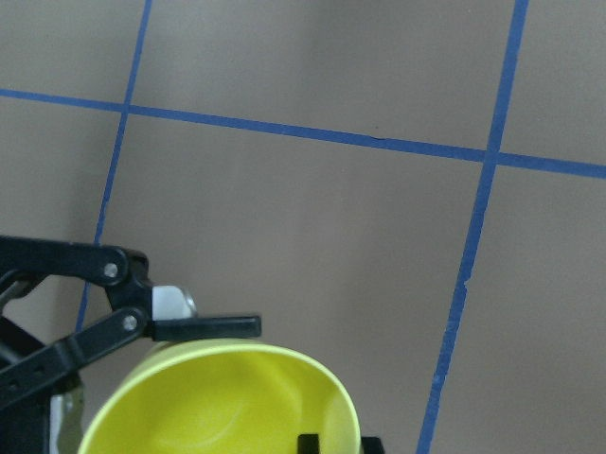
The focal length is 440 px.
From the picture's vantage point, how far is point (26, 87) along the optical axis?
58.8 cm

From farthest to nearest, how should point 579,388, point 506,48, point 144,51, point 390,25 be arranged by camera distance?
point 144,51, point 390,25, point 506,48, point 579,388

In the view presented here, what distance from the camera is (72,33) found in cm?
56.0

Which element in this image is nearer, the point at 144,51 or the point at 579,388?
the point at 579,388

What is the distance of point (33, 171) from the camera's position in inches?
22.47

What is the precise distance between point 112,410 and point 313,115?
0.318 m

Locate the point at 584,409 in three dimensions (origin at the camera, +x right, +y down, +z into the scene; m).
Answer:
(0.206, 0.135, 0.318)

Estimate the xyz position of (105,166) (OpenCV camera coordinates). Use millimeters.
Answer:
(-236, -70, 522)

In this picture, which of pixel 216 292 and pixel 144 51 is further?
pixel 144 51

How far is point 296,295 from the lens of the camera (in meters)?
0.413

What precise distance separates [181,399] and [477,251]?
0.260 m

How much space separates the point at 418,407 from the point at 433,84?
0.274 meters

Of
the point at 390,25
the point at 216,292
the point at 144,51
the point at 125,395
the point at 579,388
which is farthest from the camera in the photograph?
the point at 144,51

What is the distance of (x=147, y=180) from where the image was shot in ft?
1.622

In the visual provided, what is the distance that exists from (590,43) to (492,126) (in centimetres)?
9.1

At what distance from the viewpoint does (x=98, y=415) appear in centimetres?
15.8

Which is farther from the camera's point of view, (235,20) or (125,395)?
(235,20)

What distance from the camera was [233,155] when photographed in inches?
17.79

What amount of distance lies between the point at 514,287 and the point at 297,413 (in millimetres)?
226

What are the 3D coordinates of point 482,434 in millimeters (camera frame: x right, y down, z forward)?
(141, 165, 343)

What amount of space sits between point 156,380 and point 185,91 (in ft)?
1.230

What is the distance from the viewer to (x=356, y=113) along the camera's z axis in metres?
0.402

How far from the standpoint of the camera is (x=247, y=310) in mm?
433
